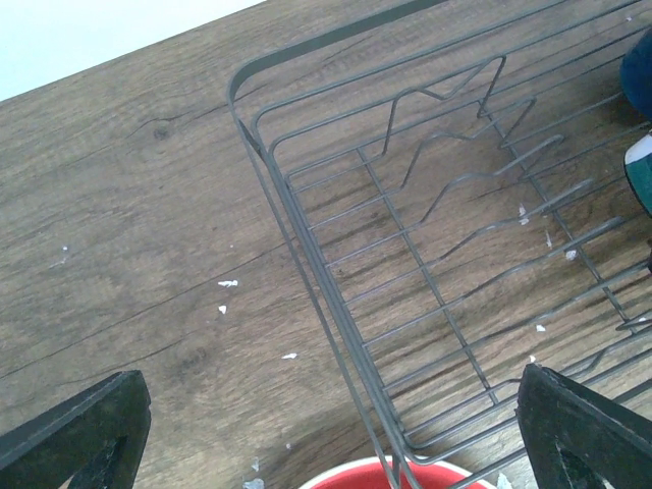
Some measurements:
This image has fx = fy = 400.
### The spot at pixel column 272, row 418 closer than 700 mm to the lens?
Yes.

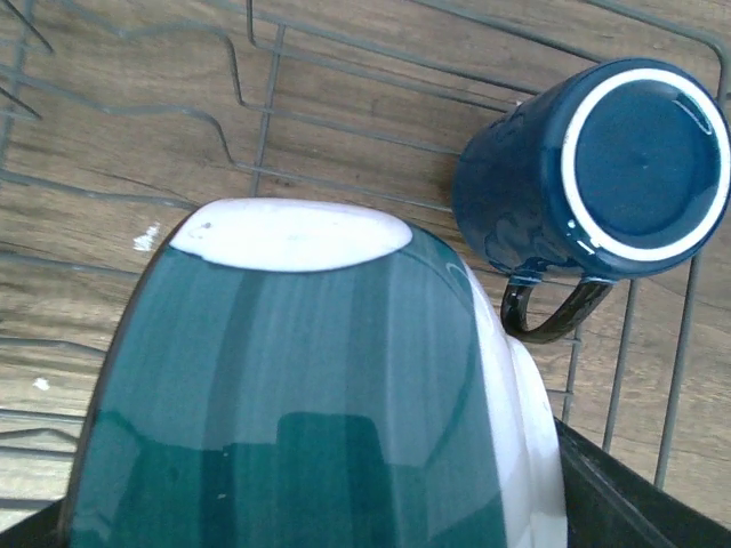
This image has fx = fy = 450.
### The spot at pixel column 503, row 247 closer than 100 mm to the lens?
No.

